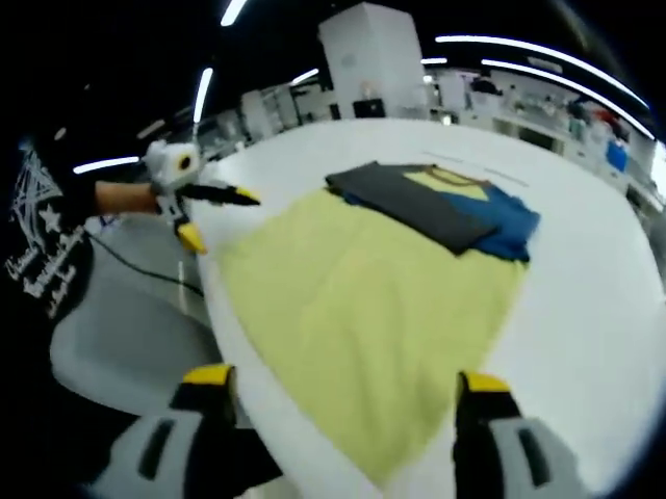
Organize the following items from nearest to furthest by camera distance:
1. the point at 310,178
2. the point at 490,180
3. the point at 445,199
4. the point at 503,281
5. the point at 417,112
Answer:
the point at 503,281, the point at 445,199, the point at 490,180, the point at 310,178, the point at 417,112

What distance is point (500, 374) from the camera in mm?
119

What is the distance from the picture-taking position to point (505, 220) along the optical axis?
9.13 inches

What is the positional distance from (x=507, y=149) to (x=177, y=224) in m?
0.892

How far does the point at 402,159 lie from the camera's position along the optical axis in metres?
0.470

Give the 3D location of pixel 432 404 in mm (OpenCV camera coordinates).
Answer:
(62, 93, 119)

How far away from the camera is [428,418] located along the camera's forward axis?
0.371 feet

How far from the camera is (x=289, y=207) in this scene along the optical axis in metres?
0.374

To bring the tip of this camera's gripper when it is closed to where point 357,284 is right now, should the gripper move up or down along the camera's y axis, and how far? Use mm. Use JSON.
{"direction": "up", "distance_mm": 40}

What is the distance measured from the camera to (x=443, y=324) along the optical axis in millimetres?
162

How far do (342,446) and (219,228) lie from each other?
0.428 m

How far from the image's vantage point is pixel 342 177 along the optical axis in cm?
38.3

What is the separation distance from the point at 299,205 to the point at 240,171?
23.24 inches

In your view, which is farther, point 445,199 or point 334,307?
point 445,199

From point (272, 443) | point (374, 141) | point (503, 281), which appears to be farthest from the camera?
point (374, 141)

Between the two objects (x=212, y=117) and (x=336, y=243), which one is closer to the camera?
(x=336, y=243)

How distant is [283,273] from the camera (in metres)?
0.247

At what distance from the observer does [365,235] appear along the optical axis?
269 millimetres

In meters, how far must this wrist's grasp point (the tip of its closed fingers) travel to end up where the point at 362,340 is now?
0.041

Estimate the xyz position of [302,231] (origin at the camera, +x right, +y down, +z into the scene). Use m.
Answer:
(-0.057, -0.054, 0.305)

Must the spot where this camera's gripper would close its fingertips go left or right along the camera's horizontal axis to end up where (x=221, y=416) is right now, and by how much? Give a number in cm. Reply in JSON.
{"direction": "left", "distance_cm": 5.8}

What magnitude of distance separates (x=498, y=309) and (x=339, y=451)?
0.567ft

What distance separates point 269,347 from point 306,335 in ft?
0.121

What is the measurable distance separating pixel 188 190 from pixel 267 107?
598.6 centimetres

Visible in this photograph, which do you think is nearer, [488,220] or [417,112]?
[488,220]

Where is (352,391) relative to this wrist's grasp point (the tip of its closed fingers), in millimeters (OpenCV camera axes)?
(-4, 33, 12)

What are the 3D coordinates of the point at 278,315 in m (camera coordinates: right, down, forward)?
(-0.062, 0.045, 0.204)
